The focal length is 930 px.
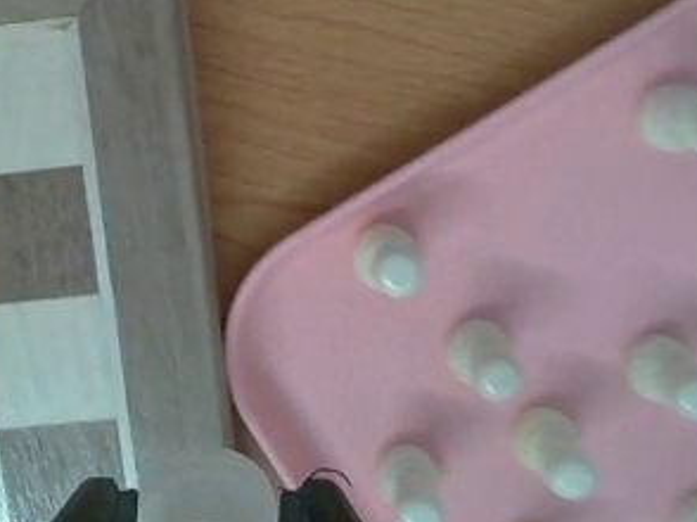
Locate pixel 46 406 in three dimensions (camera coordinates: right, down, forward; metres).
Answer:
(-0.072, 0.035, 0.217)

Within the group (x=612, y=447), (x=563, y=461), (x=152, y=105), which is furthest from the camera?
(x=612, y=447)

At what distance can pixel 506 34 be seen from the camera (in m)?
0.235

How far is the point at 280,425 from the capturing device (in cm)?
24.2

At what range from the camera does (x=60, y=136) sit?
0.205 metres

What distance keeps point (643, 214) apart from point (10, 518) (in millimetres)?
174

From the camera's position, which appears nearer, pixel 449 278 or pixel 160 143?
pixel 160 143

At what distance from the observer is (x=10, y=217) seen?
0.207 meters

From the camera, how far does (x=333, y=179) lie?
0.238 m

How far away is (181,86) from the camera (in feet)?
0.677

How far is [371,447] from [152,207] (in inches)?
3.46

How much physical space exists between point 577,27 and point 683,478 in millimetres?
119

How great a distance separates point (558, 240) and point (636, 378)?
41mm

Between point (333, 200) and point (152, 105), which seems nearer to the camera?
point (152, 105)

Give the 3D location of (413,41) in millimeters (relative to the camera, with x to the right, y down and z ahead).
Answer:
(16, -55, 233)

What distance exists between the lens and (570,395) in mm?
252

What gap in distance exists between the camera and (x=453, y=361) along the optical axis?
0.246 metres

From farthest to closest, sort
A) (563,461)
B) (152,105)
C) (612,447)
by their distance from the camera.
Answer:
(612,447)
(563,461)
(152,105)

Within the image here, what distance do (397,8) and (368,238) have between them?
5.7 cm

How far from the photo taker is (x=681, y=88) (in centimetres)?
23.5

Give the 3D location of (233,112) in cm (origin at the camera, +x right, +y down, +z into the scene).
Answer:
(-2.9, -3.8, 23.2)

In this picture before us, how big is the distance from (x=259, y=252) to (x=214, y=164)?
25 mm

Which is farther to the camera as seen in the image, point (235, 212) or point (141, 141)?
point (235, 212)
